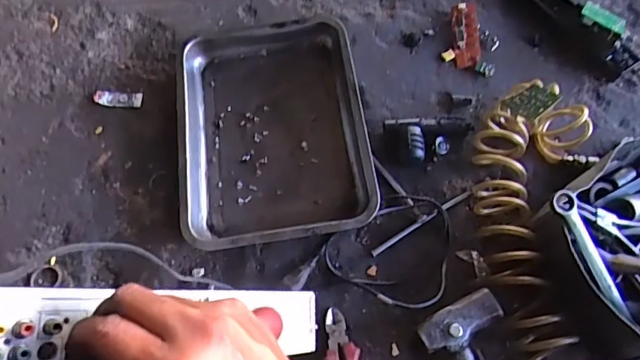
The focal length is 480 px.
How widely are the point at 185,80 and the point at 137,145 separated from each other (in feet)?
0.40

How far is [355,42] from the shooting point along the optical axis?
2.612 ft

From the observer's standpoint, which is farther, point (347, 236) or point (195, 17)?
point (195, 17)

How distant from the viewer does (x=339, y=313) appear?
616mm

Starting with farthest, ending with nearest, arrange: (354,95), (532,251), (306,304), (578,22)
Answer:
1. (578,22)
2. (354,95)
3. (532,251)
4. (306,304)

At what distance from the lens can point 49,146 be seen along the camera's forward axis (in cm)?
70.7

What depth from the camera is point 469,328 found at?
57.2 cm

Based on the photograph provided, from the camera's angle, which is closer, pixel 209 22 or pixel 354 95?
pixel 354 95

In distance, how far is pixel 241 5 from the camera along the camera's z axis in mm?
822

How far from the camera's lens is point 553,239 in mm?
590

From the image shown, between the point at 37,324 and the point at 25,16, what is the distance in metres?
0.71

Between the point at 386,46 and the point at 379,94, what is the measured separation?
9.2 cm

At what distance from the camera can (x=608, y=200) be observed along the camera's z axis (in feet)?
2.06

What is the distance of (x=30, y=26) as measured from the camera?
79.4cm

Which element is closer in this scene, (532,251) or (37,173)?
(532,251)

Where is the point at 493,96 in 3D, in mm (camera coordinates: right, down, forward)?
(273, -131, 752)

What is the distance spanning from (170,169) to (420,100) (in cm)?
39.4

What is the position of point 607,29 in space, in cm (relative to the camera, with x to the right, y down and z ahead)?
(44.9, -23.4, 74.9)

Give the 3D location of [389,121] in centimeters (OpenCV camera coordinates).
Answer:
(10.4, -8.7, 71.4)

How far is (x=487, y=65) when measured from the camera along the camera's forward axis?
0.77 meters

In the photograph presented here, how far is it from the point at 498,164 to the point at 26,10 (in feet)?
2.64

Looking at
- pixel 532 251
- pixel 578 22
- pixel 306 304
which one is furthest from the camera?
pixel 578 22

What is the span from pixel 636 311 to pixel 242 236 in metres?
0.49
